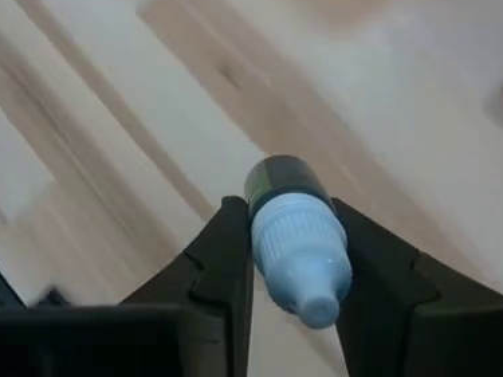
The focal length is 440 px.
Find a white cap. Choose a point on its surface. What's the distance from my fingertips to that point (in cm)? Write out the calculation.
Where the fingertips would meet: at (287, 213), depth ≈ 10.9 cm
White cap: at (298, 230), depth ≈ 8.0 cm
Forward = object depth - fingertip depth = 8.0 - 10.9 = -2.9 cm
Right of the fingertips ≈ -0.1 cm
Down from the fingertips ≈ -0.2 cm
Straight-line distance = √(forward² + right² + down²) = √((-2.9)² + (-0.1)² + (-0.2)²) = 2.9 cm
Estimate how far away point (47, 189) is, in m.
0.223
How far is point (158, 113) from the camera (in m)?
0.219
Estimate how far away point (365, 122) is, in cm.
20.7
